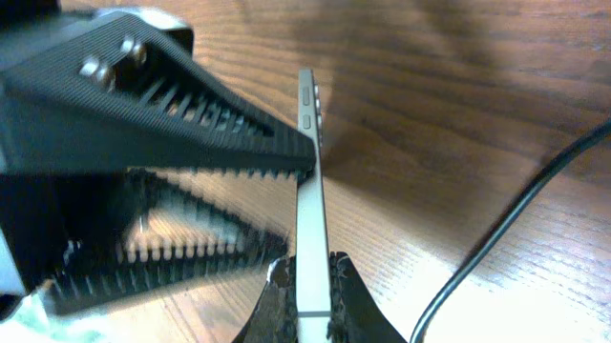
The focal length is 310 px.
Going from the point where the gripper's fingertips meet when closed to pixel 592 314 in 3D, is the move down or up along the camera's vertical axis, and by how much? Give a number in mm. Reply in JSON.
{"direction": "down", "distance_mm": 21}

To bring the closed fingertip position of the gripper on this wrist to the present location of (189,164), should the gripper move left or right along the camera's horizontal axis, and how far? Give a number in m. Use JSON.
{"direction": "left", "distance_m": 0.031}

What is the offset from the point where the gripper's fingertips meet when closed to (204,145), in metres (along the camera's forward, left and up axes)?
(-0.008, 0.027, 0.042)

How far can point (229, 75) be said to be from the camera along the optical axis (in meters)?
0.31

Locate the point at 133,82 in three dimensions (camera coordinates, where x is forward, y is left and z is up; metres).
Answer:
(0.090, 0.050, 0.026)

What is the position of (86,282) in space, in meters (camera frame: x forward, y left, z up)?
(0.098, 0.069, -0.036)

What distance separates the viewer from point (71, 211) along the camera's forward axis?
112 millimetres

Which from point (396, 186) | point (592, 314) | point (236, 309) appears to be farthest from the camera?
point (236, 309)

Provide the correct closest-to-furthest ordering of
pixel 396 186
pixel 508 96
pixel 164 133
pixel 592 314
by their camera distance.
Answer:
pixel 164 133 < pixel 592 314 < pixel 508 96 < pixel 396 186

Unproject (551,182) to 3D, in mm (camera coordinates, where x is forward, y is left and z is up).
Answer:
(128, -104, -5)

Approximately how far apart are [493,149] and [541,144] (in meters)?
0.02

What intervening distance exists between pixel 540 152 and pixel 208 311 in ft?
1.05

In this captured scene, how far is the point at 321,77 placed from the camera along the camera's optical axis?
223 millimetres

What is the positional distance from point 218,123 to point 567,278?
14.8cm

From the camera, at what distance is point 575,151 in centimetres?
12.3

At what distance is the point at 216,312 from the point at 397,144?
0.25 metres

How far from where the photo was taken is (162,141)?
7.9 centimetres

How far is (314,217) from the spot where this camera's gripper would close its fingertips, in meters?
0.02

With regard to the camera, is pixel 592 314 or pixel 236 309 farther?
pixel 236 309

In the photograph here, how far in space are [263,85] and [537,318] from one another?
0.24 metres

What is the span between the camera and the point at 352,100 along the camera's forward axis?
0.661ft

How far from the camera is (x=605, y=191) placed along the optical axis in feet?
0.38

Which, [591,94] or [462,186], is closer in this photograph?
[591,94]

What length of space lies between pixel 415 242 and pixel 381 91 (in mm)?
90

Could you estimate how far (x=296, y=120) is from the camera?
0.24m

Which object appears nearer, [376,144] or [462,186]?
[462,186]

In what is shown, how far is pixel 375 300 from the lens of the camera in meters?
0.18
